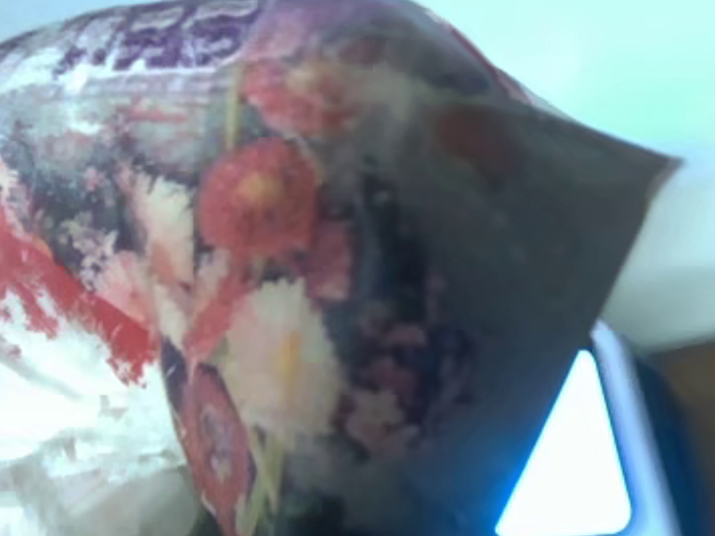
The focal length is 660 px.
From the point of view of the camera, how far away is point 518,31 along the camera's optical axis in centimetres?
21.7

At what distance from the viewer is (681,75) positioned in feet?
0.727

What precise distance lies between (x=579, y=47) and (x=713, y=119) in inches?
2.29

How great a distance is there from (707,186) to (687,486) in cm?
13.8

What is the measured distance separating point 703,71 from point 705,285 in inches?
5.03

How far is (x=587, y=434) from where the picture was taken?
269mm

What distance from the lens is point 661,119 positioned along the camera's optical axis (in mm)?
238

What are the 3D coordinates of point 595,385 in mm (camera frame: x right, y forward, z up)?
(96, 274, -48)

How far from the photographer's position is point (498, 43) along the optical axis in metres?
0.222

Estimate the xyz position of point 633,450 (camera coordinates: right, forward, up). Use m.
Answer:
(0.106, 0.263, -0.070)

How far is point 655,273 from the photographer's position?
1.023ft

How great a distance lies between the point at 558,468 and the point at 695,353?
0.376ft

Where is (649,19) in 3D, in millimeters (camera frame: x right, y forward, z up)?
(91, 206, 78)

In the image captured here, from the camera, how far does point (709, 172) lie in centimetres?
25.5

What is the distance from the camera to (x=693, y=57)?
215 millimetres

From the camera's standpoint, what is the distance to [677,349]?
344 millimetres
